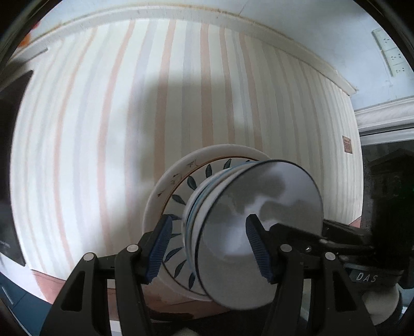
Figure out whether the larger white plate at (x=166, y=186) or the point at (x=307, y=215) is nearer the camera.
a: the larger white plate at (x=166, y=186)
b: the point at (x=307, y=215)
b: the point at (x=307, y=215)
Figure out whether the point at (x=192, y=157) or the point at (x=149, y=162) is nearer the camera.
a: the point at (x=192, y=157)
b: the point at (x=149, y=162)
a: the point at (x=192, y=157)
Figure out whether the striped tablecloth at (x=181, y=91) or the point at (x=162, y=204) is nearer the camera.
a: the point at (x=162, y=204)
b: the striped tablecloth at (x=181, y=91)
a: the point at (x=162, y=204)
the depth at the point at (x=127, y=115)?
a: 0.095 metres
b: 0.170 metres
b: 0.170 metres
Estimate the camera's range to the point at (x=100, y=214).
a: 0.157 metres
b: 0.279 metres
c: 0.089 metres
a: 0.157 metres
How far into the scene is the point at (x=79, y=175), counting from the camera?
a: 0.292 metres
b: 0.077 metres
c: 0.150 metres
c: 0.150 metres
